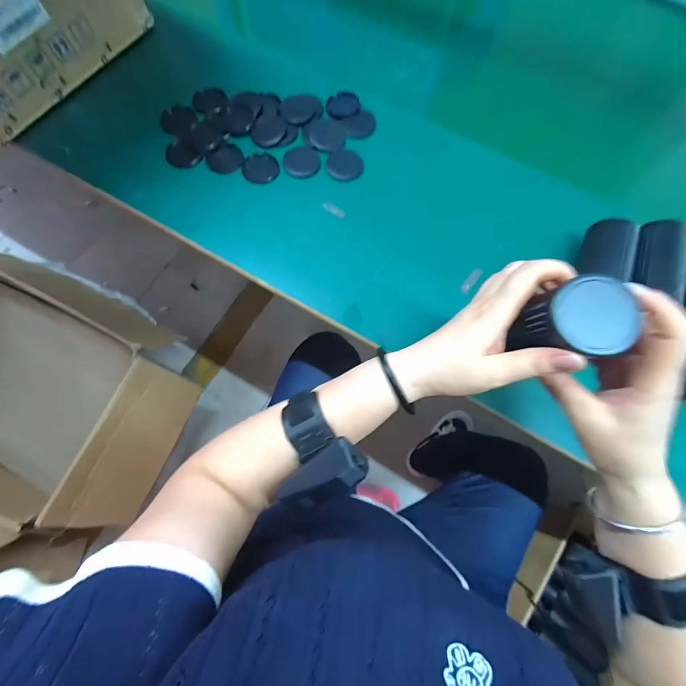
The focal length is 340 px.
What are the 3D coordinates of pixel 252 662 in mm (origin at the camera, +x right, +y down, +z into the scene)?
(-41, 146, 153)

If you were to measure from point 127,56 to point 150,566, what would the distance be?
0.713 metres

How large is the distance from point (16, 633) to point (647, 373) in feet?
1.223

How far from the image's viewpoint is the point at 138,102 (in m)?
0.493

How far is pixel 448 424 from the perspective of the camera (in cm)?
102.4

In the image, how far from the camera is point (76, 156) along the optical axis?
18.52 inches

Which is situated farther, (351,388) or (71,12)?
(71,12)

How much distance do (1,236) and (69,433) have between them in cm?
91.1

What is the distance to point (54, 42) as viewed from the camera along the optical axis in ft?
1.518

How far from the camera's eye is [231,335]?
1191 mm

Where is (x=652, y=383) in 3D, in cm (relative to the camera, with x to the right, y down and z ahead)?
(20.0, 2.6, 21.6)

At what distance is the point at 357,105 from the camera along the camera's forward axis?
0.497m

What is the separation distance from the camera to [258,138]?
482 millimetres

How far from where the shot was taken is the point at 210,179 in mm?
464

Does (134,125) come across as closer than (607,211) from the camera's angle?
Yes

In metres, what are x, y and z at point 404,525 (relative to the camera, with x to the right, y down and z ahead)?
(0.081, 0.239, 0.440)

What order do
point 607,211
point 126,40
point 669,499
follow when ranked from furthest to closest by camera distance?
1. point 607,211
2. point 126,40
3. point 669,499

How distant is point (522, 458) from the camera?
0.858 metres

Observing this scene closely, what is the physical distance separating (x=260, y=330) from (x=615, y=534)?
3.129ft

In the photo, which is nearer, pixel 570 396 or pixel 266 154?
pixel 570 396

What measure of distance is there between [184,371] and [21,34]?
86.0 centimetres

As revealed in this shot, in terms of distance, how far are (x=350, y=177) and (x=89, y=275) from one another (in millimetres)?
1180

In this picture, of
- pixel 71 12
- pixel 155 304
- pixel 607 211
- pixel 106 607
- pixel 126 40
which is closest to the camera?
pixel 106 607
